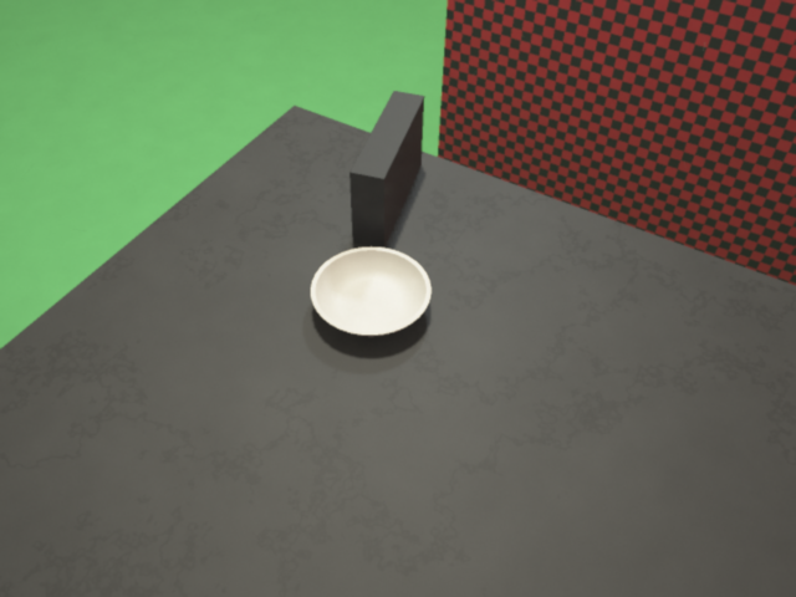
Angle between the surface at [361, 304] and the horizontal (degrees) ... 0 deg
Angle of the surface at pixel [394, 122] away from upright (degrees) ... 90 deg
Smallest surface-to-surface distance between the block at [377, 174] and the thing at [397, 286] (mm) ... 17 millimeters
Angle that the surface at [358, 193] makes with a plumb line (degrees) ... 0 deg
